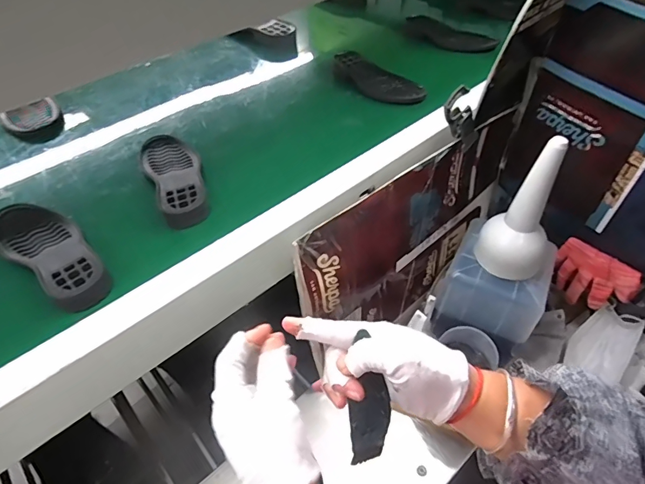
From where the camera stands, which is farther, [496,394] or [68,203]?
[68,203]

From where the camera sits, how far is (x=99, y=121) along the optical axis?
0.70 meters

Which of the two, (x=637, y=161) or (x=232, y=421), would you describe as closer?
(x=232, y=421)

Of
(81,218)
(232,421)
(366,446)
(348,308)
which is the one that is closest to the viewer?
(232,421)

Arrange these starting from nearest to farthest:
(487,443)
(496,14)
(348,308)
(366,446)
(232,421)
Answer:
(232,421)
(487,443)
(366,446)
(348,308)
(496,14)

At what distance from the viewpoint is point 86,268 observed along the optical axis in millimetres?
449

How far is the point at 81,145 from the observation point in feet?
2.16

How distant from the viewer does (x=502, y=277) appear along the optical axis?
0.59 metres

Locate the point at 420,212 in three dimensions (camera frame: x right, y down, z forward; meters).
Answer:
(0.150, -0.046, 0.661)

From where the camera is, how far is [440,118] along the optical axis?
0.57 metres

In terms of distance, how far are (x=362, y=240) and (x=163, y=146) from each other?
0.32 metres

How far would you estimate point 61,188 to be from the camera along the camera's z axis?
58.3 cm

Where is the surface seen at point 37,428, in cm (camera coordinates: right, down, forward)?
(-30.7, 20.0, 46.3)

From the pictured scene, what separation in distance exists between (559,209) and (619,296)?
16.1 cm

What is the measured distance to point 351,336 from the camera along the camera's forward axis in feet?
1.14

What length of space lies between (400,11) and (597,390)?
1.20 meters

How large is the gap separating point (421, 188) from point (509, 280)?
6.94 inches

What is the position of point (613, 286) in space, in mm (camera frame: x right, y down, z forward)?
(451, 69, 665)

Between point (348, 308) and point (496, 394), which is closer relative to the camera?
point (496, 394)

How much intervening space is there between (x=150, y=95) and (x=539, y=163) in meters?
0.64

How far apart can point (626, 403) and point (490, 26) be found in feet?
3.25

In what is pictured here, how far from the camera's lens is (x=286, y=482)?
286 mm

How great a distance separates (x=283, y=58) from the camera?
89.1 cm
